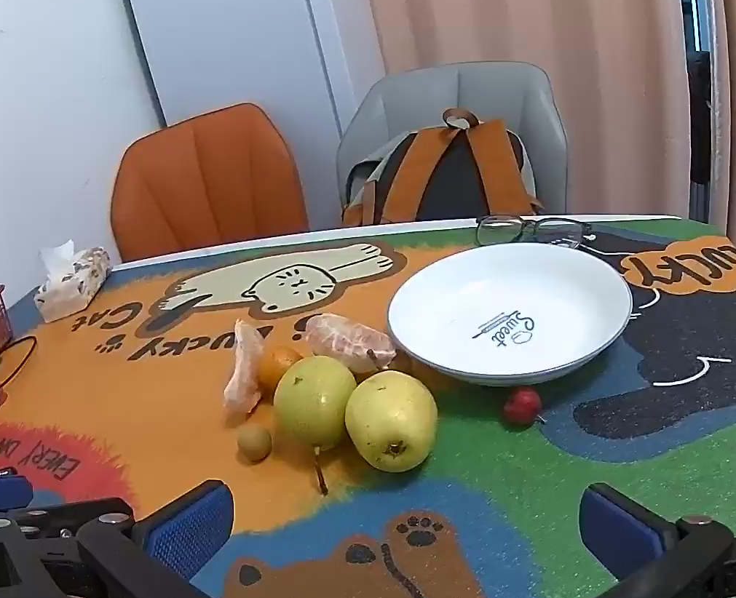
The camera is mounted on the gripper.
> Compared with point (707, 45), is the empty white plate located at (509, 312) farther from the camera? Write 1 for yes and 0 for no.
0
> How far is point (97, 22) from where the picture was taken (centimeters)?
That's 114.1 cm.
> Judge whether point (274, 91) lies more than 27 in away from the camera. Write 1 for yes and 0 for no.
1
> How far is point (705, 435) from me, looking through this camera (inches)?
Approximately 12.3 in.
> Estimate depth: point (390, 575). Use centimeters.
The camera is 28.8 cm from point (390, 575).
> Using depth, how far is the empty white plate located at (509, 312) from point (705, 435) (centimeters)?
It comes to 21.4 cm.
